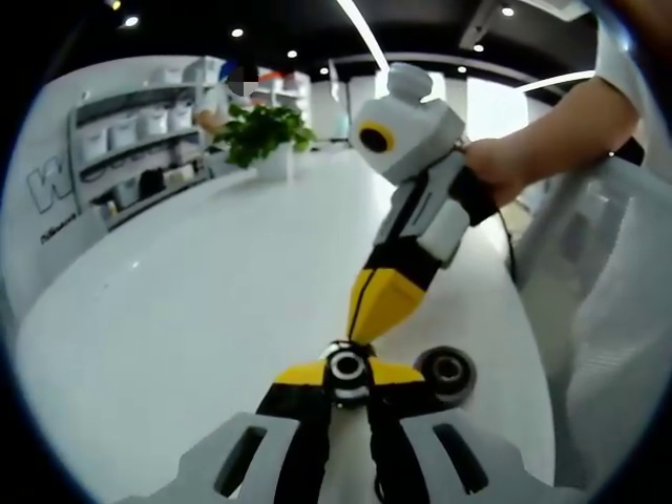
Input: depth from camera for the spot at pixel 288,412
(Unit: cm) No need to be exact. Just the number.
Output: 6
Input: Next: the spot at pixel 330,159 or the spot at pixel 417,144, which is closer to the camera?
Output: spot at pixel 417,144
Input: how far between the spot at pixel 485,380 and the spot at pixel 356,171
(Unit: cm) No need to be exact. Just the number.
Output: 75
